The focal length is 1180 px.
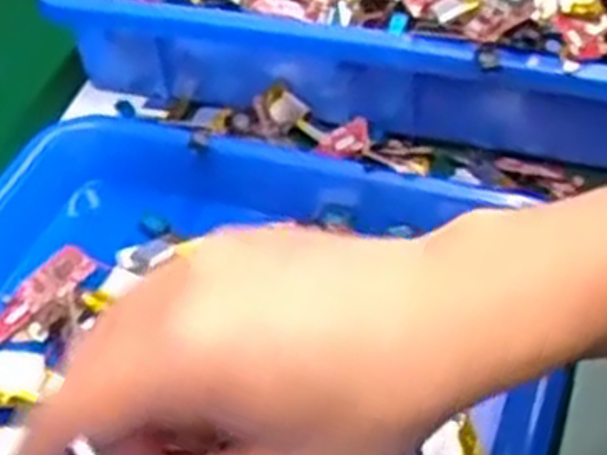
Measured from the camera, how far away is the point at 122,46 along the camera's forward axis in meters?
0.567

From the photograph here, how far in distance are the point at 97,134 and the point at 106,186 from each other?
2.6 cm

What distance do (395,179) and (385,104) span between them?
0.066 meters

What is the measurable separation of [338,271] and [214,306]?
0.040 metres

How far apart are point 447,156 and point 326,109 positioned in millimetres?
68

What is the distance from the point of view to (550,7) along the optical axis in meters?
0.514

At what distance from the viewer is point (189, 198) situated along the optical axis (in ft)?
1.763

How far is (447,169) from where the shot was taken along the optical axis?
0.538 metres

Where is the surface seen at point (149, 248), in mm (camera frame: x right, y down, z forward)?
(-63, 8, 496)

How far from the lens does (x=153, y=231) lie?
1.702ft

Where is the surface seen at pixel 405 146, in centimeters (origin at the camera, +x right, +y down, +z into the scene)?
(4.7, -3.8, 54.7)

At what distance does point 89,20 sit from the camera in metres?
0.558

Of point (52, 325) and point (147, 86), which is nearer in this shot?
point (52, 325)

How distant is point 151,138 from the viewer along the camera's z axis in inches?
20.92

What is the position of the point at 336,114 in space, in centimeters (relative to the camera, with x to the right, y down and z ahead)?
(1.6, -5.5, 57.1)

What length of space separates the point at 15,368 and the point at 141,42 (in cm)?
17.7

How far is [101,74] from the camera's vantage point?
58.7 cm

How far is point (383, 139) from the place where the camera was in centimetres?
54.6

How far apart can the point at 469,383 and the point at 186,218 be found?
236 millimetres
